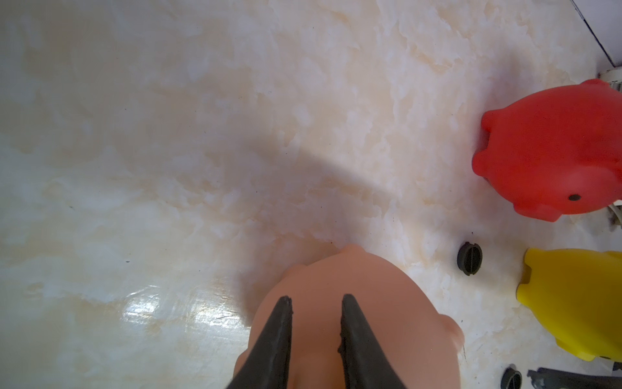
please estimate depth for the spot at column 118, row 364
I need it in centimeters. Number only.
13.6
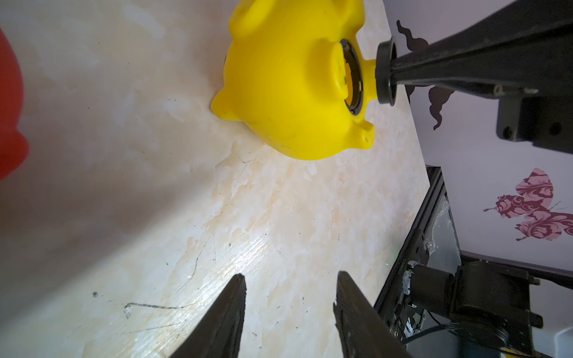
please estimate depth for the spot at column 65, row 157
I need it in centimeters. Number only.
11.4
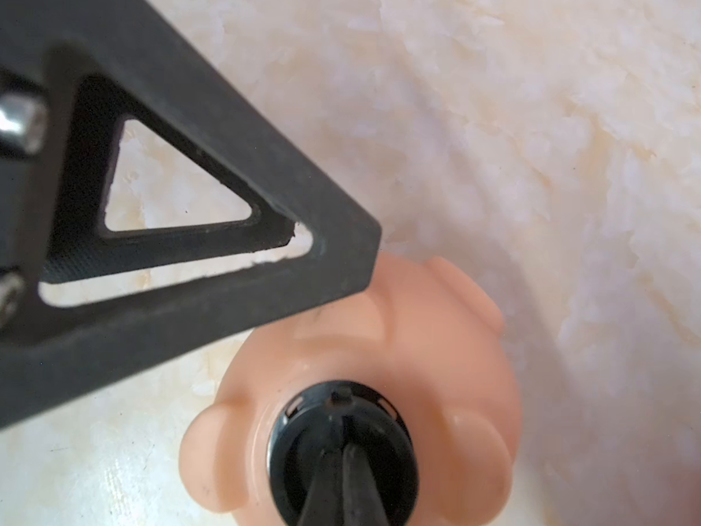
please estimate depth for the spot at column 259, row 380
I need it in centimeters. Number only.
12.2
